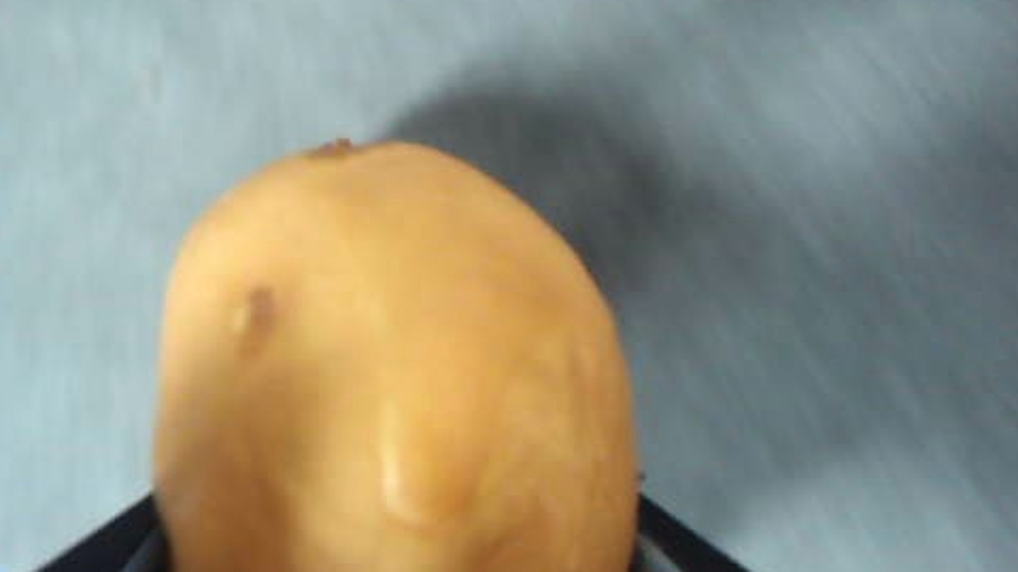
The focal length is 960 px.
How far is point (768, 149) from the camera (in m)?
0.14
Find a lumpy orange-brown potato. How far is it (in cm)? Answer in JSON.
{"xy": [398, 451], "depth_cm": 8.7}
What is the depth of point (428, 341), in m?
0.09
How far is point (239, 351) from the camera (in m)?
0.10
